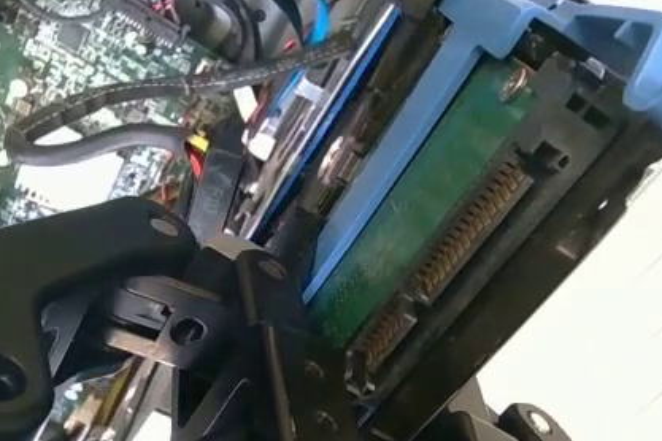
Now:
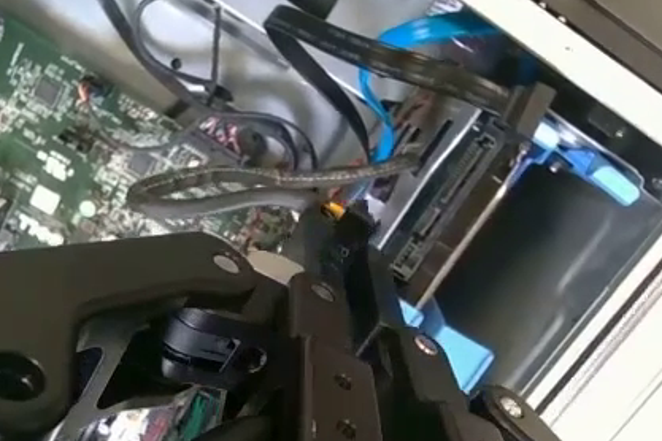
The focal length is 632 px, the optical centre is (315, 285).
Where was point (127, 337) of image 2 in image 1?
on the gripper
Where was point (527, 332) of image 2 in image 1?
hidden
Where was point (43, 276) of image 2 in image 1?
on the gripper
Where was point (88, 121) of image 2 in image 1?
out of view
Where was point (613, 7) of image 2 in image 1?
out of view
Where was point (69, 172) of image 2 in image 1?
out of view
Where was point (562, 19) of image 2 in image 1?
out of view
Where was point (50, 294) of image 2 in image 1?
on the gripper
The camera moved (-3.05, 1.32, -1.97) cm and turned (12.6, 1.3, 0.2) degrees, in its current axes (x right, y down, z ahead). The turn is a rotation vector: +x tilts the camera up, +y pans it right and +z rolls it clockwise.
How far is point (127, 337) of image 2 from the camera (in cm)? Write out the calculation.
Match in image 1: it moves with the camera, so can't triangulate
Estimated depth ≈ 9.8 cm
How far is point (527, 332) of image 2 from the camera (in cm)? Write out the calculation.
Match in image 1: hidden, so can't triangulate
Estimated depth ≈ 23.6 cm
